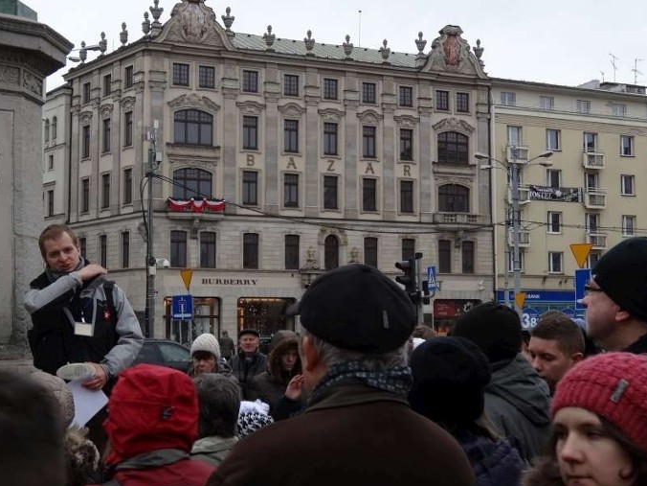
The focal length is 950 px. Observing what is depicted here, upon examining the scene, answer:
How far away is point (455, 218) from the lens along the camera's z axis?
2372 inches

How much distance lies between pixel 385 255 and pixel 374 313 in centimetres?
5612

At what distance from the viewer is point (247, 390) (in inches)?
363

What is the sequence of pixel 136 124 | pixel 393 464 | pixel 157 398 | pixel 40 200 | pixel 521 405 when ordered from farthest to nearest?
pixel 136 124 > pixel 40 200 > pixel 521 405 > pixel 157 398 > pixel 393 464

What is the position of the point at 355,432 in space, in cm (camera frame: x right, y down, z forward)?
(8, 49, 249)

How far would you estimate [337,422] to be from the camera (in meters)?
2.50

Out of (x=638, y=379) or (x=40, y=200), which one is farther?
(x=40, y=200)

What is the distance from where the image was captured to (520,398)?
4.64 metres

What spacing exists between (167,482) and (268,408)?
323 centimetres

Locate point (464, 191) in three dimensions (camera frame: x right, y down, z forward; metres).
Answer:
(9.12, -3.34, 61.67)

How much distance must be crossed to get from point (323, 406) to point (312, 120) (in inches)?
2201

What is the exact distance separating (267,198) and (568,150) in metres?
20.9

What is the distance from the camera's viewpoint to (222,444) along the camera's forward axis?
4.19 meters

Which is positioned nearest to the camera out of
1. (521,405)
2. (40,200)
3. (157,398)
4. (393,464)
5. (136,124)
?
(393,464)

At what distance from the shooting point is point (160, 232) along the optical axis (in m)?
53.3

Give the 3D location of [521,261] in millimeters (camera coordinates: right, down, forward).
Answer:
(12656, 1165, 61079)

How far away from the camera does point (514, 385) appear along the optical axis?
186 inches

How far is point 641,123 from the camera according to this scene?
65645 mm

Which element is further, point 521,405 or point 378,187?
point 378,187

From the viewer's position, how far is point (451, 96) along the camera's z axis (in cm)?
6164

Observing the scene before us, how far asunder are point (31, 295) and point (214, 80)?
51.0 m

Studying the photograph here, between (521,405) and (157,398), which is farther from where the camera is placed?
(521,405)

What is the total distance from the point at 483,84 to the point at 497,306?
5873 centimetres
